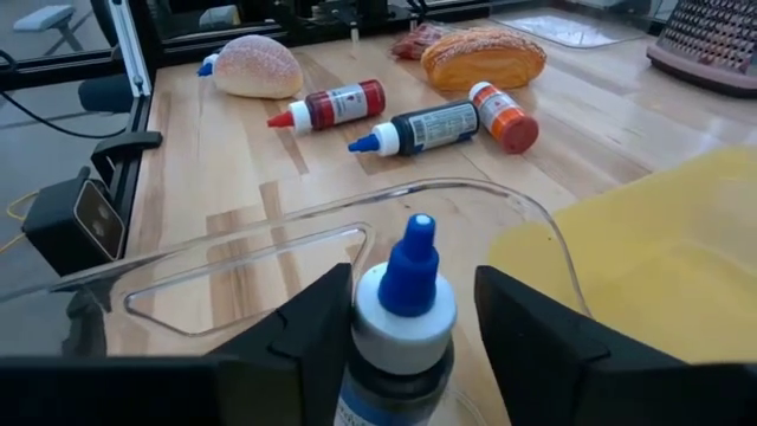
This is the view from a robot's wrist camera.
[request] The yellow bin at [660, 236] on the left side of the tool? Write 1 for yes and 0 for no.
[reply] 0
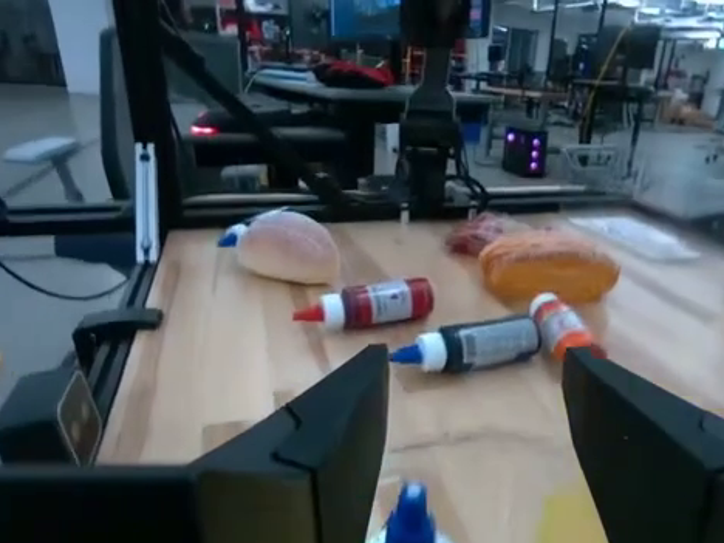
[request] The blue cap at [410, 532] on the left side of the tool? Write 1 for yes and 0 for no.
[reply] 1
